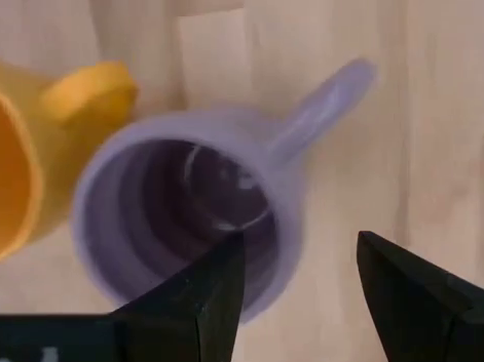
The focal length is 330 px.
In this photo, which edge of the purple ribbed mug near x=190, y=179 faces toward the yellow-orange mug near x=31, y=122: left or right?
Left

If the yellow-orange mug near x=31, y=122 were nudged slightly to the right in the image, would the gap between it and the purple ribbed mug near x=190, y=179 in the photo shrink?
Yes

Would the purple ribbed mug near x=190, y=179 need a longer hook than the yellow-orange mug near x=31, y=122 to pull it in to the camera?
Yes

